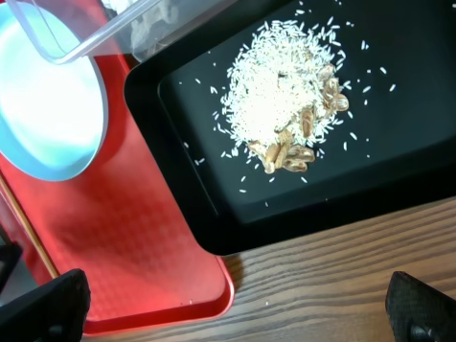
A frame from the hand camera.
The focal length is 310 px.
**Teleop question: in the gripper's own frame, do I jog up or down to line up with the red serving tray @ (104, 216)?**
down

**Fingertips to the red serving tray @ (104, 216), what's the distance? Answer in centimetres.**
32.5

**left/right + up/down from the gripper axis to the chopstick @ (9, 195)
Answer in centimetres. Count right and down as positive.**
[-31.2, 13.2]

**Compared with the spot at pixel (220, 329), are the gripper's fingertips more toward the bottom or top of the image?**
top

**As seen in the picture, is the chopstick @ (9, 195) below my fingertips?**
no

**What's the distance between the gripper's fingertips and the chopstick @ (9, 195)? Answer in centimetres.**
44.7

